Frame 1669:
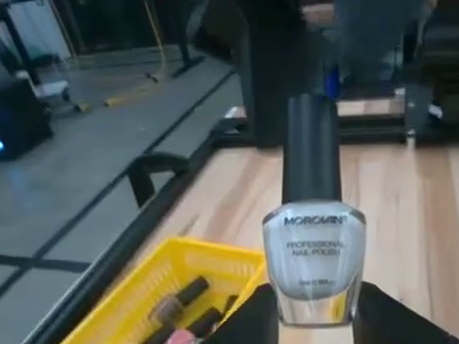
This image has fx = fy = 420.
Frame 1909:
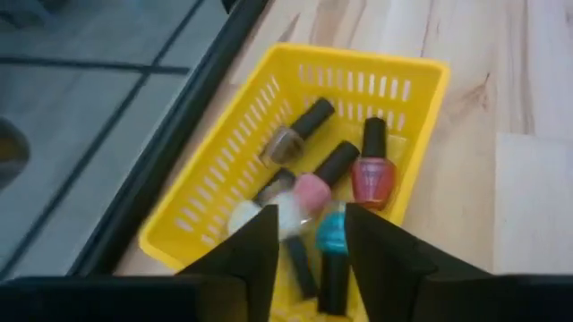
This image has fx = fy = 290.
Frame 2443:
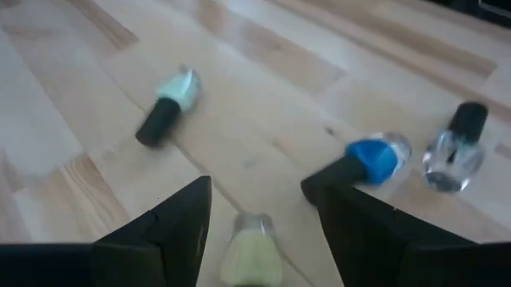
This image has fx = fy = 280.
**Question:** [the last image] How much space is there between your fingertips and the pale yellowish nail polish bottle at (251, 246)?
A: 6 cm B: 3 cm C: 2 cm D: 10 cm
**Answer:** B

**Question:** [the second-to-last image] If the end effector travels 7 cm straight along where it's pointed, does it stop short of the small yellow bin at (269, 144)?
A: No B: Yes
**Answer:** B

